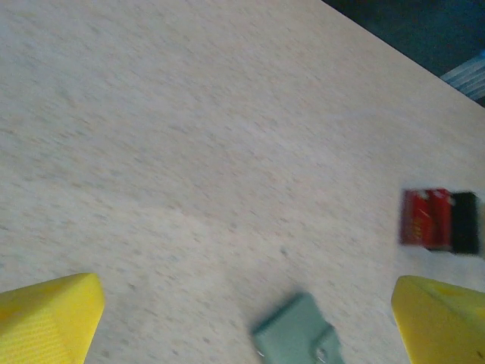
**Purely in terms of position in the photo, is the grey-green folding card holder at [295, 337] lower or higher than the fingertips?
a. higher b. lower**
b

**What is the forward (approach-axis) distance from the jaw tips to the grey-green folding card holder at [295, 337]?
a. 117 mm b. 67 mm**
a

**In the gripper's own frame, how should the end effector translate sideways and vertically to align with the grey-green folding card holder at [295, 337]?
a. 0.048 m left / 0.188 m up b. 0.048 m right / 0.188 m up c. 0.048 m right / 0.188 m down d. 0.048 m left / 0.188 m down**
c

